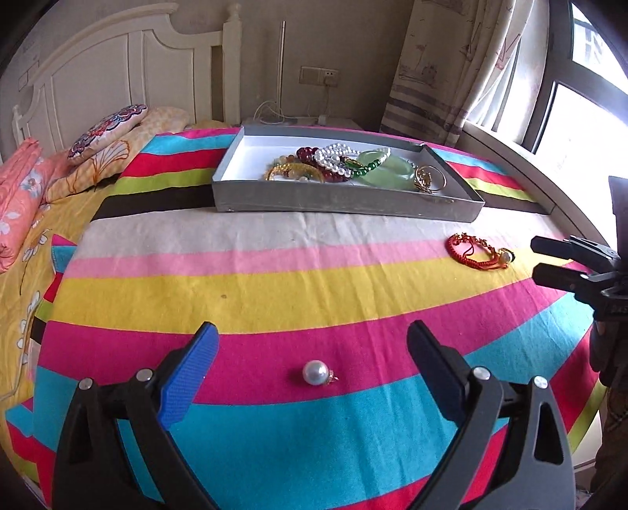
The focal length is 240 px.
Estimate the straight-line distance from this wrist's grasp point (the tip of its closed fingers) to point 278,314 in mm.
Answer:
27

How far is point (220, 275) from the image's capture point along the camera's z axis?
0.162 m

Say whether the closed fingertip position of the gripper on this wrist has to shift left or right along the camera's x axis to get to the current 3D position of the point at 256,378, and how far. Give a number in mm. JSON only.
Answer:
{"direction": "left", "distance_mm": 30}

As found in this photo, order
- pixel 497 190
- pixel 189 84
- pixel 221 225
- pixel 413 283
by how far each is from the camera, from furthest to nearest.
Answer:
pixel 189 84, pixel 497 190, pixel 221 225, pixel 413 283

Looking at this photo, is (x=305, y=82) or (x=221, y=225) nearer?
(x=221, y=225)

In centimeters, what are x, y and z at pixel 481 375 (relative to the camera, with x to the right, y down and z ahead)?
(5.9, 4.1, 6.2)

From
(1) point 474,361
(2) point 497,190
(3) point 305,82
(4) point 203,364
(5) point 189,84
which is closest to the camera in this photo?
(4) point 203,364

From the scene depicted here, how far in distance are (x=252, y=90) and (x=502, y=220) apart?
1037mm

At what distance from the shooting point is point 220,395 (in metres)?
0.108

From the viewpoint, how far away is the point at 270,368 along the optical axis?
12.3cm

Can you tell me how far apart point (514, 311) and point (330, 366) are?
17.9cm

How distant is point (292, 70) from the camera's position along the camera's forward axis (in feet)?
2.658

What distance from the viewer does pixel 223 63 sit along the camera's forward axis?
68.5 cm

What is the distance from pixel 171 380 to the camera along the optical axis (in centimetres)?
6.5

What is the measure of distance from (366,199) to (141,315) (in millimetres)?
205

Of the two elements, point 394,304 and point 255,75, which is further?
point 255,75

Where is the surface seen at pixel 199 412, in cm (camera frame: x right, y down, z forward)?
(-6.0, 8.2, 9.9)

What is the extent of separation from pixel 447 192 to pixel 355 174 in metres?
0.140

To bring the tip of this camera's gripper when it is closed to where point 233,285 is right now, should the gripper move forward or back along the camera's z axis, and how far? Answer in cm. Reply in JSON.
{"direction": "forward", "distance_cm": 2.7}

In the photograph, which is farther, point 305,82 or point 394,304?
point 305,82

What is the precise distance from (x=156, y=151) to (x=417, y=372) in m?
0.426

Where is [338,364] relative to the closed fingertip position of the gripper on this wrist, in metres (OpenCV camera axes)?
(0.015, 0.026, -0.002)

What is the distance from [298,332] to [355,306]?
4.3 centimetres

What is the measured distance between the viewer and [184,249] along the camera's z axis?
175 mm

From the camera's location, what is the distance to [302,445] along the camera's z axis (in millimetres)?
95

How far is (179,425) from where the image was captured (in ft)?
0.299

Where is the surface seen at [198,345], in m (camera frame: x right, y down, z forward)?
(-0.049, 0.037, 0.089)
